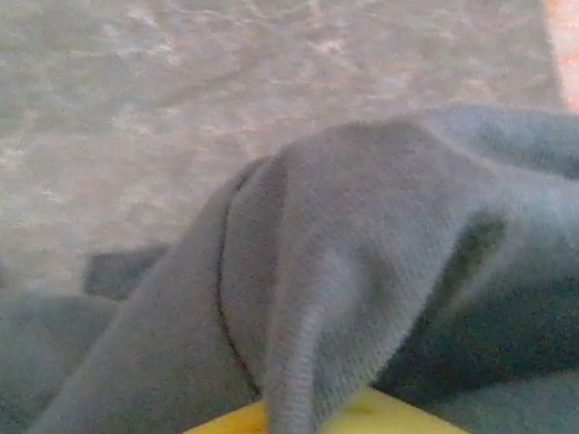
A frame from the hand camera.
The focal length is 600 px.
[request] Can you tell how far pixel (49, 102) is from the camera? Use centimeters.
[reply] 27.5
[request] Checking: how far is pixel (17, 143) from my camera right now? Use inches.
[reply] 10.4
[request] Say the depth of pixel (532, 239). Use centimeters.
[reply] 8.6
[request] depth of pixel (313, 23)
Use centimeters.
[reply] 39.6
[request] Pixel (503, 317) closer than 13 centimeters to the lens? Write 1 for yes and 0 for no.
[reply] 1
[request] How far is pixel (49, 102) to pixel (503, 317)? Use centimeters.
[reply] 24.0
